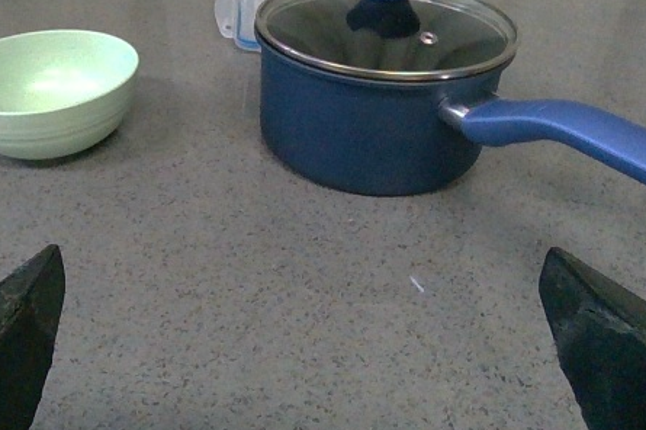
> How far ahead of the fingertips is the green bowl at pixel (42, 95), measured along the gripper's pointing direction? [millimeters] Number only.
324
> If I wanted my jaws lined up with the green bowl, how far would I slide sideways? [millimeters] Number only. Positive means left.
165
